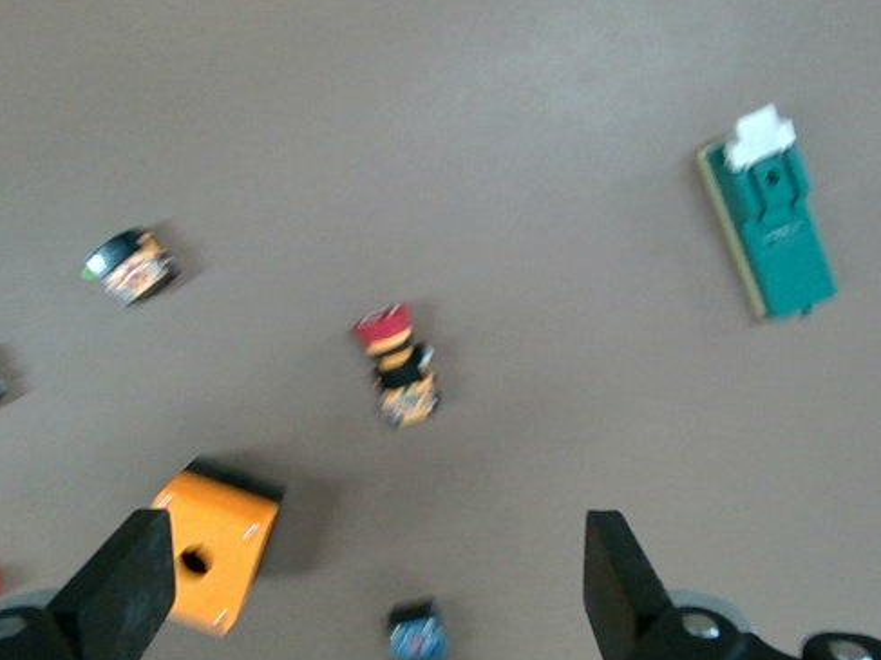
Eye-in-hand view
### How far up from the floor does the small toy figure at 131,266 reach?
approx. 2.8 cm

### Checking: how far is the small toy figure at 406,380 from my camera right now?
approx. 46.3 cm

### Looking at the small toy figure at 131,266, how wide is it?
approx. 4.3 cm

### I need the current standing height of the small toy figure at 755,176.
approx. 5.3 cm

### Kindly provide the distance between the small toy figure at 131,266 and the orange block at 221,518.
approx. 17.3 cm

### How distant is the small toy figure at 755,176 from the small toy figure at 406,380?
approx. 25.1 cm

